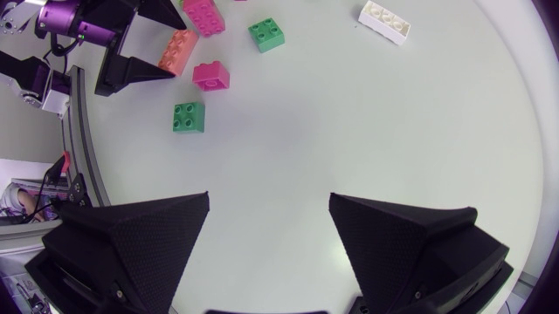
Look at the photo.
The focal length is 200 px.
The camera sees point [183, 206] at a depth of 8.0 centimeters.
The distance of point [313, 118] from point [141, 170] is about 22.5 centimeters.
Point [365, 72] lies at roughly 19.6 centimeters from the camera.
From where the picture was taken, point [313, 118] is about 19.9 centimeters away.
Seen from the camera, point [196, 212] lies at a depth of 9.4 centimeters.
